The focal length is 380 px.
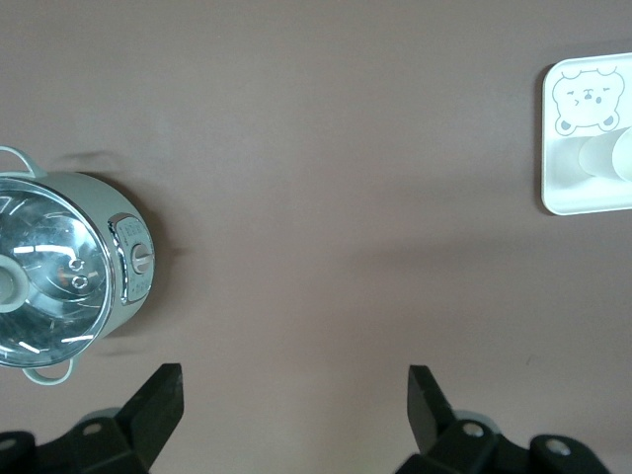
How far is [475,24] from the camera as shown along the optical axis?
0.535m

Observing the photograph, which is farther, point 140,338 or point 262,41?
point 140,338

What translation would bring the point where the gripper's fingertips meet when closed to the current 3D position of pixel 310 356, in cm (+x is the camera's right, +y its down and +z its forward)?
(-0.4, 12.7, 46.1)

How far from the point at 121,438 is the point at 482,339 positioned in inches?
24.10

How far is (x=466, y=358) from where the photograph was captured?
2.050 ft

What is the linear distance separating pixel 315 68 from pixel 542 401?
2.127 feet

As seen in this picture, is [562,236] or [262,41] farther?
[562,236]

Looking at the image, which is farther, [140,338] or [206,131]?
[140,338]

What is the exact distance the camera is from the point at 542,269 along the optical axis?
23.54 inches

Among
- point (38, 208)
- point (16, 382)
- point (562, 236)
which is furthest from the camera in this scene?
point (16, 382)

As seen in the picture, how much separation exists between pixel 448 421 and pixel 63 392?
733 millimetres

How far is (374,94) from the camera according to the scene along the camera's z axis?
552 mm

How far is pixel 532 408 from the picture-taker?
640 millimetres

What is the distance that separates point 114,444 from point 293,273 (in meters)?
0.500

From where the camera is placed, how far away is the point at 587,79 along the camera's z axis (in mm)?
544

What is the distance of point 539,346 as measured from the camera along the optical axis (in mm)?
621

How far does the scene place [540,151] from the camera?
0.566 meters

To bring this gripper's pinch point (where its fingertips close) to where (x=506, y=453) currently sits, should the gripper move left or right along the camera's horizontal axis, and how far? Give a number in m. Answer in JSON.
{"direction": "right", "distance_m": 0.061}

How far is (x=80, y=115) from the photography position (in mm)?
558

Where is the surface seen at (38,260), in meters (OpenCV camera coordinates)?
(-0.390, 0.026, 0.526)

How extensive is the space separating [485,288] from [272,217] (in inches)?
13.91

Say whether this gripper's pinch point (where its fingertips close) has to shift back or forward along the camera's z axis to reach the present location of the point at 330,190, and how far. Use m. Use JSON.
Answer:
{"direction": "forward", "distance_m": 0.413}

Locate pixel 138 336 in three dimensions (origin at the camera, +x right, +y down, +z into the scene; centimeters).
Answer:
(-29.4, 15.5, 62.1)

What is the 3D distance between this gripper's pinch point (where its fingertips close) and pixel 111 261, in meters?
0.387

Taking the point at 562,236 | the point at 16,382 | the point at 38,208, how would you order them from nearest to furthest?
the point at 38,208 < the point at 562,236 < the point at 16,382

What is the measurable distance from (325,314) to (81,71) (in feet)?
1.672

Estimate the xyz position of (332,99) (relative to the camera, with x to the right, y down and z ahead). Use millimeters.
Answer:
(19, -206, 553)
